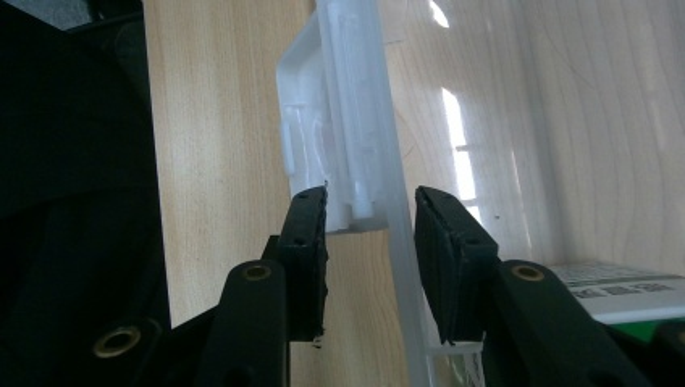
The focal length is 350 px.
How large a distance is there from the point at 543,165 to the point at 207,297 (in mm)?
181

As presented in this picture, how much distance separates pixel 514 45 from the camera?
174 mm

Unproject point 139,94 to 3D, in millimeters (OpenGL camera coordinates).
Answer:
(-160, 78, -276)

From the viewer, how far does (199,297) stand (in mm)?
183

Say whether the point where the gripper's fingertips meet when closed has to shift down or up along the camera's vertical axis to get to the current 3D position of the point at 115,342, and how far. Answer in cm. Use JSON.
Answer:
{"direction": "down", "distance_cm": 1.8}

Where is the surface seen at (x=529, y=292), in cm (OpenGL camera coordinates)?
(3.4, -1.8, -6.3)

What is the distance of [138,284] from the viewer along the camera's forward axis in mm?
251

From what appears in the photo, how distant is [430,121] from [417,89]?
18 mm

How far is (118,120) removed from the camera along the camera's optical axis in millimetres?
245

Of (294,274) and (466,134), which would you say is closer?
(294,274)

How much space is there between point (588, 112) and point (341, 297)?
0.492 feet

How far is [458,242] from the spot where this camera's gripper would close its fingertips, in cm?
4.3

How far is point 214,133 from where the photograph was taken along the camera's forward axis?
189 mm

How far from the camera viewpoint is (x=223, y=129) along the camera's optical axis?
18.9cm

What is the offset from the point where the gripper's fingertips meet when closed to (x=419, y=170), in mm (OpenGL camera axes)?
(30, 18, -63)

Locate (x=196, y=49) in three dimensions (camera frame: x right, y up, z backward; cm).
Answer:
(-8.1, 8.0, -19.5)

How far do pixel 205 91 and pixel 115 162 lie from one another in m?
0.093

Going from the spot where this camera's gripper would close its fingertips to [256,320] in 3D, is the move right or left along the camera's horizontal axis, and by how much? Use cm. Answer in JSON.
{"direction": "left", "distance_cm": 2.3}

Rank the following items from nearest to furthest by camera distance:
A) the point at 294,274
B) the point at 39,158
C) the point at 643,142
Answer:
the point at 294,274
the point at 643,142
the point at 39,158

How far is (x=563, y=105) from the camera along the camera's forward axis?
169mm

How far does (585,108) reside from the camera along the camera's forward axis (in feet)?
0.551

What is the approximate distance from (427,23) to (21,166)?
0.236m

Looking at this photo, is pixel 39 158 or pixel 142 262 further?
pixel 142 262

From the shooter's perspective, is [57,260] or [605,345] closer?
[605,345]

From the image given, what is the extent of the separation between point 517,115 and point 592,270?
0.078 meters

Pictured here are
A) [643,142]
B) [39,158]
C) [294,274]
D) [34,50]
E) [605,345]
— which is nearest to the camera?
[605,345]

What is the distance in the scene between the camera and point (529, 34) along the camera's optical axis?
0.174 meters
